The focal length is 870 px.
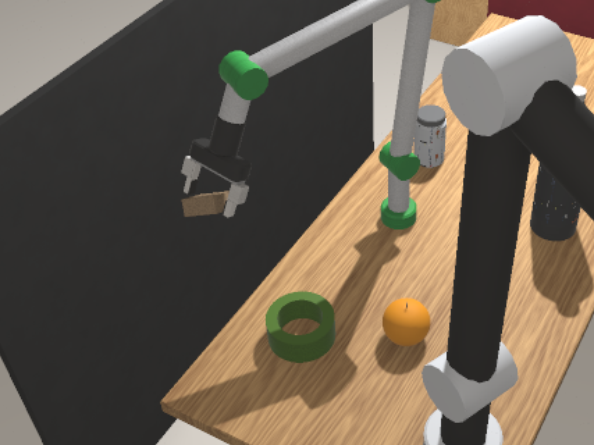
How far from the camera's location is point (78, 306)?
1.746 m

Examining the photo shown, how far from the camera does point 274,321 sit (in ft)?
4.737

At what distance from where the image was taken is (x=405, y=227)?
1.642 metres

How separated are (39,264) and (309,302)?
0.503 meters

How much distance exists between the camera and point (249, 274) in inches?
91.44

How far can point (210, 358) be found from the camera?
57.50 inches

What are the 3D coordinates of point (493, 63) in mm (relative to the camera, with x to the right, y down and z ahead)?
(179, -145, 780)

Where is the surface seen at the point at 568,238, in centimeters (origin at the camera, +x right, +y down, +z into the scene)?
(50.9, 3.0, 159.8)

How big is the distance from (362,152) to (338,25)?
4.615ft

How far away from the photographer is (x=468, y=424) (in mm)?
1200

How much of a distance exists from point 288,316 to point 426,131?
1.586 ft

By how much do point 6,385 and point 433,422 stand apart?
144.2 centimetres

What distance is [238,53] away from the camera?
1.299 m

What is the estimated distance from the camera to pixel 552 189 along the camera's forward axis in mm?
1518

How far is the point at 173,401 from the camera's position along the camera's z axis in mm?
1404

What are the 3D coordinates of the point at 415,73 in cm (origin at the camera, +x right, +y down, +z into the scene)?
(19.7, -24.9, 143.4)
